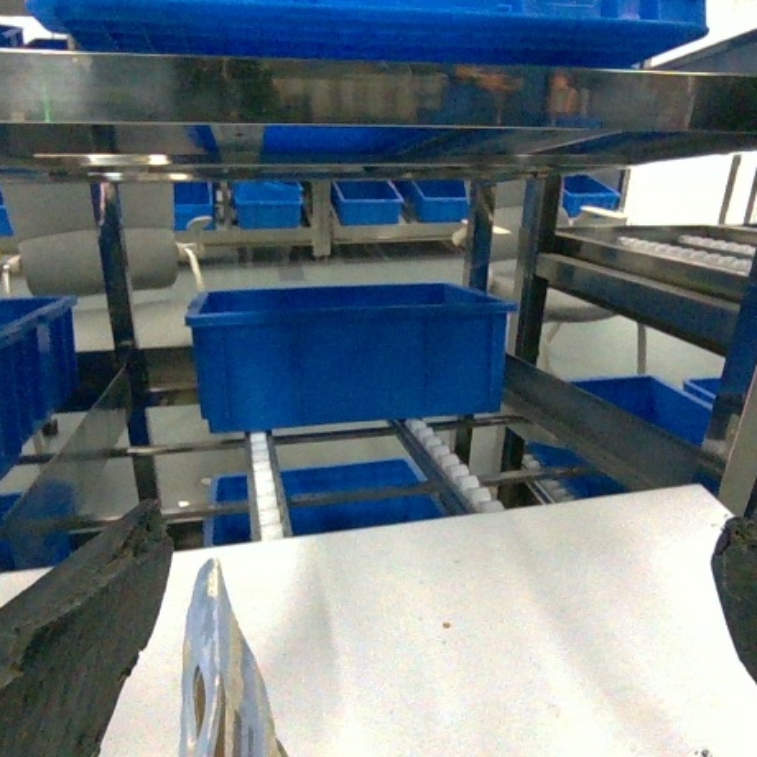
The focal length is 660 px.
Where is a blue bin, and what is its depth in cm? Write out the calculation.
Position in the image: (445, 362)
Opposite edges: (197, 363), (502, 347)
Span in pixels = √((502 − 197)² + (363 − 347)²) = 305 px
True span ≈ 42.4 cm
Distance = focal length × true span ÷ span in pixels = 660 × 42.4 ÷ 305 = 91.8 cm
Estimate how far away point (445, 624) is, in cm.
45.3
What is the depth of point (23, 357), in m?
0.844
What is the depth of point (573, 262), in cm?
107.7
